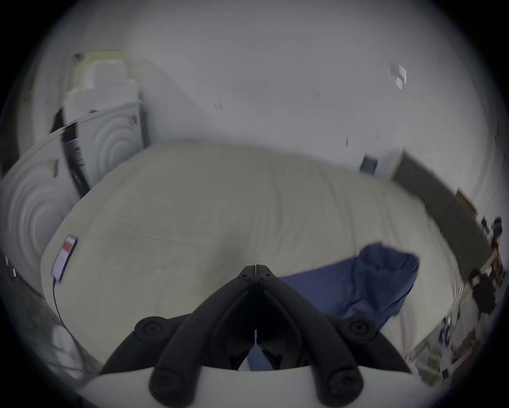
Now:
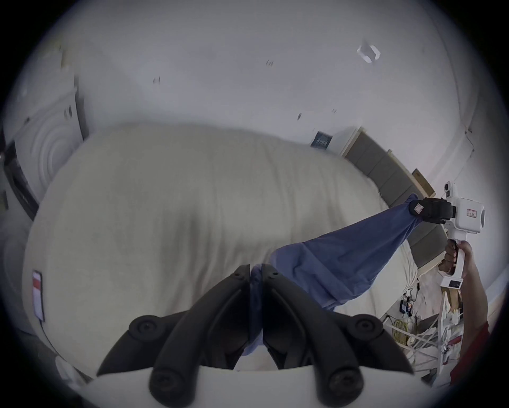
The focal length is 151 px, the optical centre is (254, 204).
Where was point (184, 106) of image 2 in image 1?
[242, 130]
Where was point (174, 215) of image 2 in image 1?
[242, 216]
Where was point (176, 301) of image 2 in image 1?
hidden
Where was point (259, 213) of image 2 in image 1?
[323, 221]
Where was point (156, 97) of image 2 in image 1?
[216, 120]
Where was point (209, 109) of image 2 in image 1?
[265, 134]
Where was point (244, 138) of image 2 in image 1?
[300, 160]
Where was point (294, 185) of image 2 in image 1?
[351, 201]
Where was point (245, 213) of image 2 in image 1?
[310, 221]
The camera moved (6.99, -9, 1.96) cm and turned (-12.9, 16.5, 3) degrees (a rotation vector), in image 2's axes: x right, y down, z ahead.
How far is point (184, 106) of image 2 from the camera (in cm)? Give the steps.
In image 1: (242, 130)
Lens distortion: too large to triangulate
Depth by eye ~ 75.0 cm
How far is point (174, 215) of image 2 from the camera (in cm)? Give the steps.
In image 1: (242, 216)
Lens distortion: too large to triangulate
Depth by eye ~ 39.2 cm
